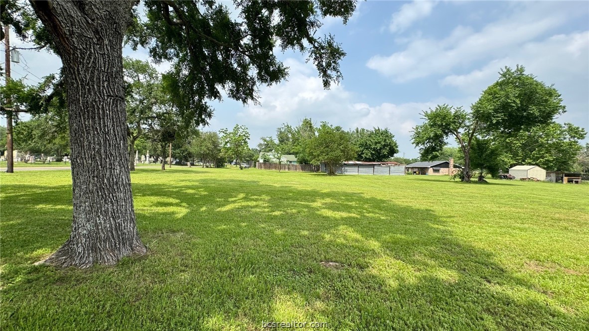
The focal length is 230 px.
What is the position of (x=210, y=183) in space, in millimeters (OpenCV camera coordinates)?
(-4635, 998, 12734)

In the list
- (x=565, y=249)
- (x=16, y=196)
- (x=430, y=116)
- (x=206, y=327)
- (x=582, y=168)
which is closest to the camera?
(x=206, y=327)

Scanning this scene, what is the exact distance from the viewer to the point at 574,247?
371 cm

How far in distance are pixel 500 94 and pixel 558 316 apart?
23.5m

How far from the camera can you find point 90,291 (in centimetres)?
208

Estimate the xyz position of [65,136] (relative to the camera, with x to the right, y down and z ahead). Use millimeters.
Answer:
(-18558, -2317, 18766)

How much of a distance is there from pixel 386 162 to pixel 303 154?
15.6 meters

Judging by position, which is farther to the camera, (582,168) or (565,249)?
(582,168)

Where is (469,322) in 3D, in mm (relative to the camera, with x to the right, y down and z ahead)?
(1353, 1218, 1798)

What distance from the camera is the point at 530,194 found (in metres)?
11.6

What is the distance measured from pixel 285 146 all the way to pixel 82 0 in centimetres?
4991

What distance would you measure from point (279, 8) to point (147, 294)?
18.4 ft

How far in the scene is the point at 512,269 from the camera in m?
2.79

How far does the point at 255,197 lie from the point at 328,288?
6.23 meters

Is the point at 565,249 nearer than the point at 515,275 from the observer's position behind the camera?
No

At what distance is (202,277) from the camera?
2377 millimetres

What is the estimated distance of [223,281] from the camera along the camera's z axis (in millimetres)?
2305

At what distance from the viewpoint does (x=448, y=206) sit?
7.39 metres

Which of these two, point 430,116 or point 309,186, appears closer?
point 309,186

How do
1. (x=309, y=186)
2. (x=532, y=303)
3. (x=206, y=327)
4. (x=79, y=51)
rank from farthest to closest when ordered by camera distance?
(x=309, y=186) → (x=79, y=51) → (x=532, y=303) → (x=206, y=327)

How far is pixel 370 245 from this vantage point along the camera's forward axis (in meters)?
3.55

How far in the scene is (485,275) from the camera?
2.61m

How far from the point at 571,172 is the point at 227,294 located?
160 feet
